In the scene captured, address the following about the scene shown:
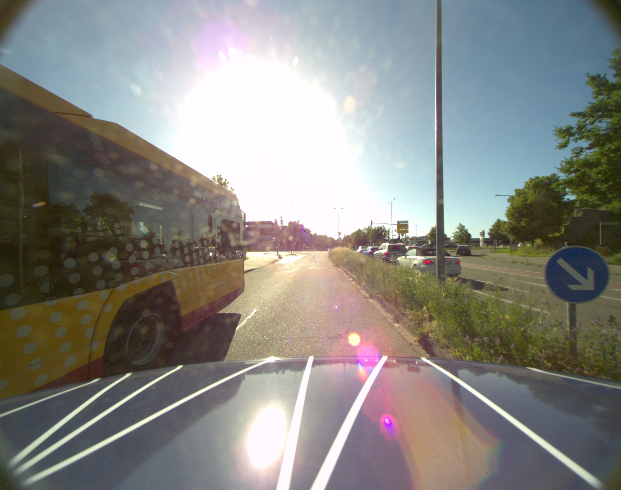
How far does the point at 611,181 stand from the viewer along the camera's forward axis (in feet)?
40.1

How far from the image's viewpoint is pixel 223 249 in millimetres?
4786

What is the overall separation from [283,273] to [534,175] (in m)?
49.5

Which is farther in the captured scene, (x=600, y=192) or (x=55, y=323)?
(x=600, y=192)

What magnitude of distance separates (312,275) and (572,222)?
32.6 meters

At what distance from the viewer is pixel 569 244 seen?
863 inches

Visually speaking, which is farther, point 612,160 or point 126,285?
point 612,160

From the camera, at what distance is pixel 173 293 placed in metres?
3.19

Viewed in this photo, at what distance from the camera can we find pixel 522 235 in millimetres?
25853

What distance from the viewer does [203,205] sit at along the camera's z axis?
414 centimetres

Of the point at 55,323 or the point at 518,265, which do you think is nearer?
the point at 55,323

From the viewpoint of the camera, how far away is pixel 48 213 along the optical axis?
11.5 feet

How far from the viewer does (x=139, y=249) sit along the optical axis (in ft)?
17.1

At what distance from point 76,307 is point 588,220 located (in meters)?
41.5

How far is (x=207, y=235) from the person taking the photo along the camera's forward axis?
4.21m

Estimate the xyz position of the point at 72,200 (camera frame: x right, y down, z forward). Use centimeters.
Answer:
(-386, -76, 352)

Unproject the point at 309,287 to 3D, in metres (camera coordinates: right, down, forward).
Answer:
(-0.10, 1.61, 8.65)

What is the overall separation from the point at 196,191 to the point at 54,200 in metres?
2.00

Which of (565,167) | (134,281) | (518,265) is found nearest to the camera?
(134,281)

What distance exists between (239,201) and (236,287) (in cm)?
2590

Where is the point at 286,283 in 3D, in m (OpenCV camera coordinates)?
(-1.16, 1.66, 10.15)

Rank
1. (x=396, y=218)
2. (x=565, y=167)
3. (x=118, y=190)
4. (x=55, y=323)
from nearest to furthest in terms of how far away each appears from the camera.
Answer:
(x=55, y=323)
(x=118, y=190)
(x=565, y=167)
(x=396, y=218)

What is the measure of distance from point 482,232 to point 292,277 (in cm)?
8989
